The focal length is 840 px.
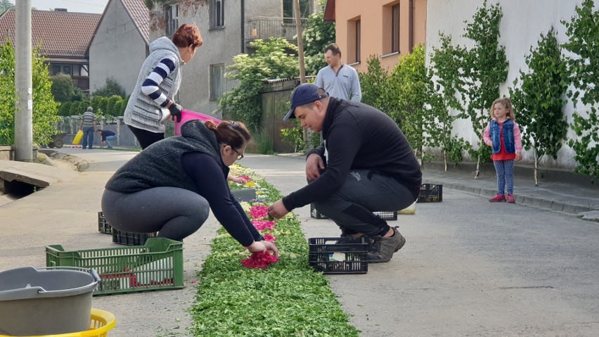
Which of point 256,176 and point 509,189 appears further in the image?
point 256,176

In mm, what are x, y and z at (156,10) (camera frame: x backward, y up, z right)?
(-47375, 8885, -8036)

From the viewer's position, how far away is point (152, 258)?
5.56 m

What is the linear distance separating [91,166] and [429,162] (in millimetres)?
9342

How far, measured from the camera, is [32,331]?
3.57 m

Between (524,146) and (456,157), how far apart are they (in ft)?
11.4

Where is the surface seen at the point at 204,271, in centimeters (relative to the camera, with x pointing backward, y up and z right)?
(-619, -76, -70)

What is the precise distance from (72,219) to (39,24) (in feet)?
215

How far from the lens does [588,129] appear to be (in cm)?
1254

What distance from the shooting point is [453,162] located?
733 inches

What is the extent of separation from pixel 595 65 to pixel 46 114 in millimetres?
15019

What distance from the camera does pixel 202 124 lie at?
605 centimetres

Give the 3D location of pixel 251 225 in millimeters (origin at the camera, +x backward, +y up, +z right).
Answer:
(-6078, -410, -347)

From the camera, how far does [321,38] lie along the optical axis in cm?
3647

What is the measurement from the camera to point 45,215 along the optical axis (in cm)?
1071

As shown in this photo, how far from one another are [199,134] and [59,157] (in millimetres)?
24692

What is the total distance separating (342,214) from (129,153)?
86.9ft

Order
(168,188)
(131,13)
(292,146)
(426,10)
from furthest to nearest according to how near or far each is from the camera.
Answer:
1. (131,13)
2. (292,146)
3. (426,10)
4. (168,188)

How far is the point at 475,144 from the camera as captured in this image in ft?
57.8

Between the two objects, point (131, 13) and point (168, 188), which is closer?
point (168, 188)

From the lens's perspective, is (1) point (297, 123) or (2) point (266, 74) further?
(2) point (266, 74)

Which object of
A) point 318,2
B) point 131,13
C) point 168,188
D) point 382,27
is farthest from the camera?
point 131,13

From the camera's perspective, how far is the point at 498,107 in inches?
483
